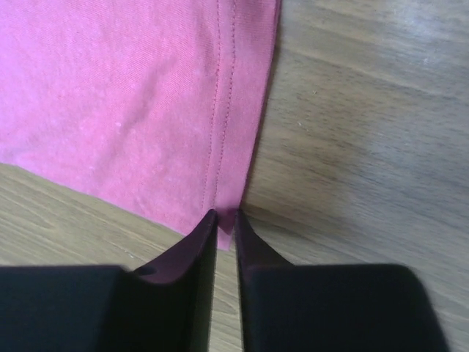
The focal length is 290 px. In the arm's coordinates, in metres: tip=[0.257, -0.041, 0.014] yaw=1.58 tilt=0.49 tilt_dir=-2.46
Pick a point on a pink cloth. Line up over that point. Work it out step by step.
Pink cloth: at (130, 99)
Going straight down, the gripper lands at: (225, 213)
Gap right in the picture: about -0.046 m
Gap up in the picture: about 0.056 m
Picture right, in the arm's axes = (cos(yaw), sin(yaw)) = (cos(1.58), sin(1.58)) = (-0.009, 1.000)
Picture up, in the arm's axes = (-sin(yaw), cos(yaw)) = (-1.000, -0.009)
Move = gap right * picture right + gap up * picture up = -0.046 * (-0.009, 1.000) + 0.056 * (-1.000, -0.009) = (-0.056, -0.047) m
Goal = tip + move = (0.257, -0.041) + (-0.056, -0.047) = (0.201, -0.088) m
Length of the move = sqrt((-0.056)^2 + (-0.047)^2) = 0.073 m
Lined up already (within 0.02 m)? 0.073 >= 0.02, so no
